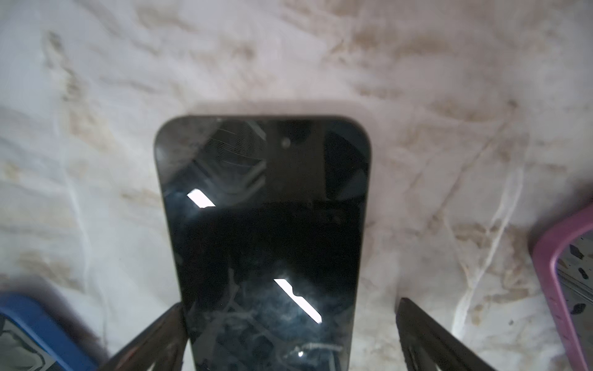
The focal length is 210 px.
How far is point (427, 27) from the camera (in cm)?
6.8
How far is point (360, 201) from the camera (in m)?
0.077
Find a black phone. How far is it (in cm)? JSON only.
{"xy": [285, 325], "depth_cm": 9.0}
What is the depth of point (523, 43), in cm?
7.0
